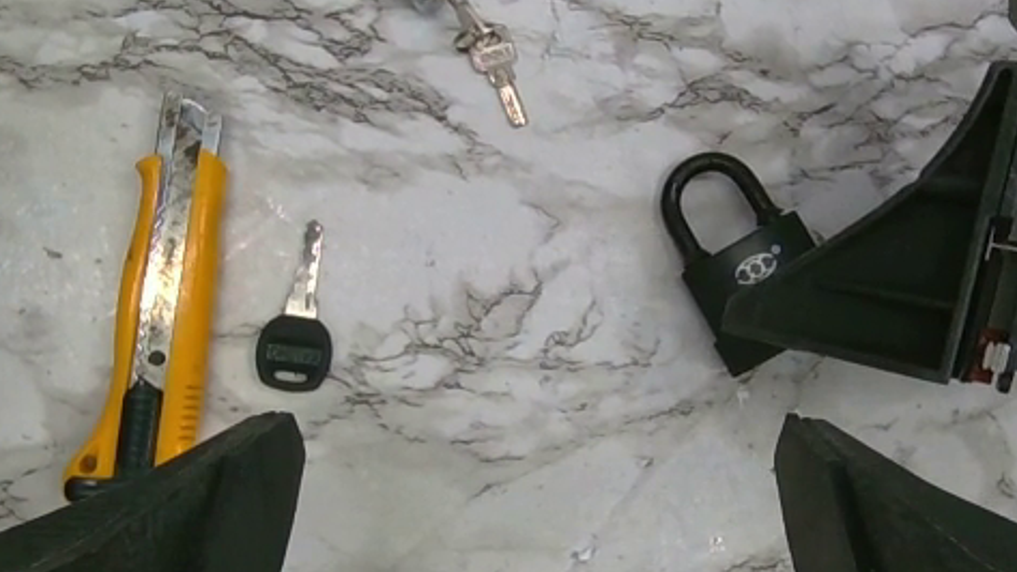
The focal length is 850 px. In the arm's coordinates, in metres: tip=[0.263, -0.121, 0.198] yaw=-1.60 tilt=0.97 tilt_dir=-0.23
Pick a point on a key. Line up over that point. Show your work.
Key: at (291, 351)
Spot straight below the gripper: (424, 408)
Gap right in the picture: about -0.050 m
Gap up in the picture: about 0.021 m
Picture right, in the arm's axes = (cos(yaw), sin(yaw)) = (cos(-1.60), sin(-1.60)) = (-0.029, -1.000)
Picture up, in the arm's axes = (-sin(yaw), cos(yaw)) = (1.000, -0.029)
Move = gap right * picture right + gap up * picture up = -0.050 * (-0.029, -1.000) + 0.021 * (1.000, -0.029) = (0.022, 0.049) m
Target = tip + move = (0.263, -0.121) + (0.022, 0.049) = (0.285, -0.072) m
Distance to move = sqrt(0.022^2 + 0.049^2) = 0.054 m
Already lined up (within 0.02 m)? 0.054 >= 0.02, so no
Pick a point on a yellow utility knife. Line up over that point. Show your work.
Yellow utility knife: at (151, 411)
Spot straight below the gripper: (424, 408)
Gap right in the picture: about -0.093 m
Gap up in the picture: about -0.001 m
Picture right, in the arm's axes = (cos(yaw), sin(yaw)) = (cos(-1.60), sin(-1.60)) = (-0.029, -1.000)
Picture up, in the arm's axes = (-sin(yaw), cos(yaw)) = (1.000, -0.029)
Move = gap right * picture right + gap up * picture up = -0.093 * (-0.029, -1.000) + (-0.001) * (1.000, -0.029) = (0.002, 0.093) m
Target = tip + move = (0.263, -0.121) + (0.002, 0.093) = (0.265, -0.028) m
Distance to move = sqrt(0.002^2 + 0.093^2) = 0.093 m
Already lined up (within 0.02 m)? 0.093 >= 0.02, so no
